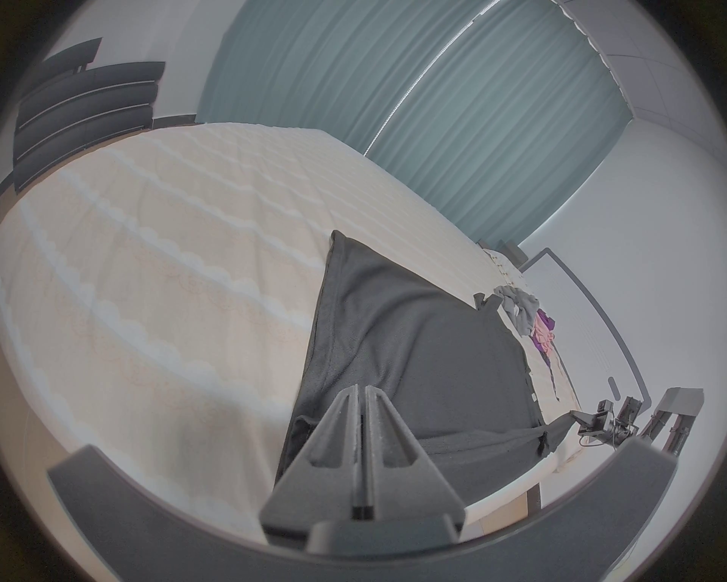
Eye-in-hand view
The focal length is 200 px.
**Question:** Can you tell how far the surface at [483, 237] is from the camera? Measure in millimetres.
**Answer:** 1717 millimetres

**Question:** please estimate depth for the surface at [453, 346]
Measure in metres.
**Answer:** 0.274 metres

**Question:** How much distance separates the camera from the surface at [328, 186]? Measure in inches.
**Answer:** 15.8 inches

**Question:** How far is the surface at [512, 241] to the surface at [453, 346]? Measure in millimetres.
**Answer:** 2111 millimetres

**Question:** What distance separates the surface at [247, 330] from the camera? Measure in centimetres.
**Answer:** 13.4 centimetres

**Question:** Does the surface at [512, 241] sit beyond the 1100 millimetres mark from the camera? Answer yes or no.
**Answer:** yes

